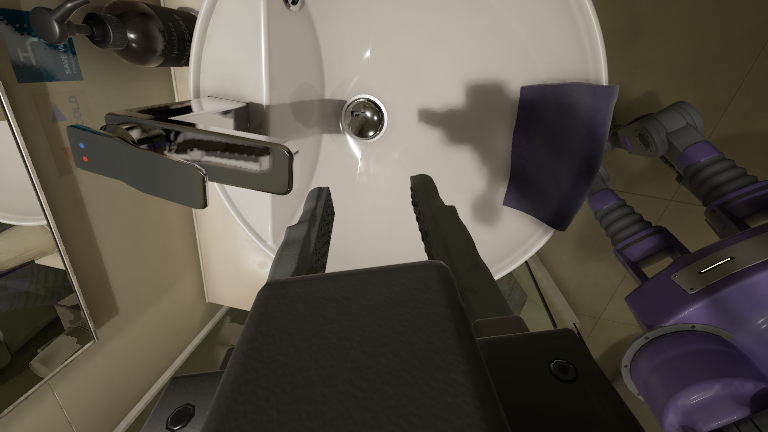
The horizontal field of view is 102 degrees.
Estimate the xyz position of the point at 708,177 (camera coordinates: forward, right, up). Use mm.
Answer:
(634, 654, 78)

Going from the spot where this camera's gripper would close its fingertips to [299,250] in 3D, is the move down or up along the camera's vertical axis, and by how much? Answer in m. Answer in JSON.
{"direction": "down", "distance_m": 0.024}

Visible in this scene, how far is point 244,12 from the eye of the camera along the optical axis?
12.90 inches

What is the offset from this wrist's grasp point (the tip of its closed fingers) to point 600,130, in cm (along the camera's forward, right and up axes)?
(14.5, 22.2, 7.4)

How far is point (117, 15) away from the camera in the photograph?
1.004ft

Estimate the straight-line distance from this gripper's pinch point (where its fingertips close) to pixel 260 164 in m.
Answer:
0.125

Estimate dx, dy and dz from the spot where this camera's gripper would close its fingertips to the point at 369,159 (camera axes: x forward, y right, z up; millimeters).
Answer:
(343, -17, 81)

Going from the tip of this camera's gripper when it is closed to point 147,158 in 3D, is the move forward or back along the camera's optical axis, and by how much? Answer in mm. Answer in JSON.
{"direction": "forward", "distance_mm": 44}

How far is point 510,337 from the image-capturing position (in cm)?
6.1

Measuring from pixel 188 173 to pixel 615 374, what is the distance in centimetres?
205.3

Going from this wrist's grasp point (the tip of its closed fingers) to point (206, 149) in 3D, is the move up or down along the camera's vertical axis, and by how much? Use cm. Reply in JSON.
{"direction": "up", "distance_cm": 4.2}

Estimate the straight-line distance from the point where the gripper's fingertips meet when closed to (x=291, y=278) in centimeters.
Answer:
12.0

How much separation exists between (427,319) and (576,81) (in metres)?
0.378

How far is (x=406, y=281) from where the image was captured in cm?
4.7

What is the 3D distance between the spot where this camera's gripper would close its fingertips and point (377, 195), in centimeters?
35.2

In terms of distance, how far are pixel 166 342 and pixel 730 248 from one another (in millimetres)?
919

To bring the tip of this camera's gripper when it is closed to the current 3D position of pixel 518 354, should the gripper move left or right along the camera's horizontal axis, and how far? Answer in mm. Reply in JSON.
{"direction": "right", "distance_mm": 32}

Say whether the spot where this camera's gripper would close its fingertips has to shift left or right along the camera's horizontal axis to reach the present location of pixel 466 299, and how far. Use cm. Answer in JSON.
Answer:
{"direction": "right", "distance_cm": 2.9}

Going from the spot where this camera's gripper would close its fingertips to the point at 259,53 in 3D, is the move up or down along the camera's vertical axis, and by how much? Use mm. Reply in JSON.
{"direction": "up", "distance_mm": 166}

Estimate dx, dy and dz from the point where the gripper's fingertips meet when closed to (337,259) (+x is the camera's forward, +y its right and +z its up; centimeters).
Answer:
(32.4, -6.6, -7.9)
